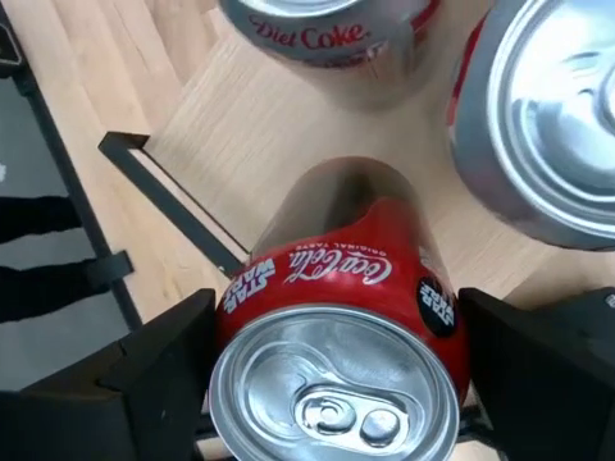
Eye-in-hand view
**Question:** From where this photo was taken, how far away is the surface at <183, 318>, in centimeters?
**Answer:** 8.5 centimetres

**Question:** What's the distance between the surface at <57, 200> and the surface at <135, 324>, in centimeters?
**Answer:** 99.0 centimetres

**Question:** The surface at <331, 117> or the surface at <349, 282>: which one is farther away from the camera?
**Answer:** the surface at <331, 117>

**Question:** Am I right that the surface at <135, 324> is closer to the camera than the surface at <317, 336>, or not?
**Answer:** no

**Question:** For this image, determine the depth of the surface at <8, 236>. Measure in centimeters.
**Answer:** 108.2 centimetres

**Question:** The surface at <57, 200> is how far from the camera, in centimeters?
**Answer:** 123.0 centimetres

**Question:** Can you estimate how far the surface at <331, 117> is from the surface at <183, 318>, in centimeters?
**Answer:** 14.8 centimetres

